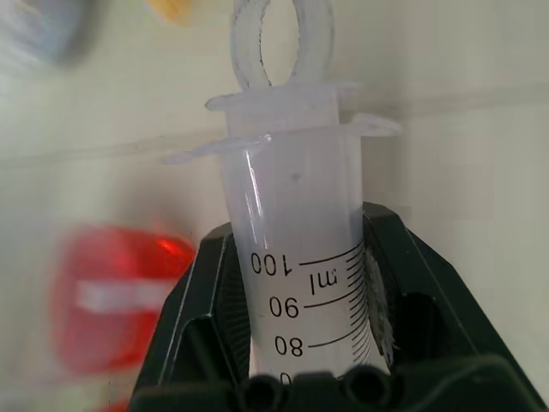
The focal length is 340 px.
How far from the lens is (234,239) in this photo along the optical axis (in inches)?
3.20

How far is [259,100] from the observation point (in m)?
0.072

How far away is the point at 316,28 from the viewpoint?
73mm

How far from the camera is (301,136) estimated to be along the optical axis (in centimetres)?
6.9

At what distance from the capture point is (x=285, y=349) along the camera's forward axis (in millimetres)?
79

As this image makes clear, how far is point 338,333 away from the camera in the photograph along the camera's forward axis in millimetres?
77

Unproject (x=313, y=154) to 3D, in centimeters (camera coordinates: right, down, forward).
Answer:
(0.9, -1.1, 7.0)

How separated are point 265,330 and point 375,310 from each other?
0.026 meters

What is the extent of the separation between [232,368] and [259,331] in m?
0.019

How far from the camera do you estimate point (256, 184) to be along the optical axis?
0.239ft

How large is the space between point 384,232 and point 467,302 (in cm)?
2.0

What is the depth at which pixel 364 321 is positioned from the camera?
3.23 inches

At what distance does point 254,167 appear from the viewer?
7.2cm

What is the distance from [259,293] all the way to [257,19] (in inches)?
2.38

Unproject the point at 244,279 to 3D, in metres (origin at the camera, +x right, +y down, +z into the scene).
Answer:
(-0.006, 0.018, 0.081)

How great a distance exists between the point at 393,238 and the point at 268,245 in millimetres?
27

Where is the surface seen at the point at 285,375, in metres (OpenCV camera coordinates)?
(0.004, 0.041, 0.080)

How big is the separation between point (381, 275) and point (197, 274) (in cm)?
3.8
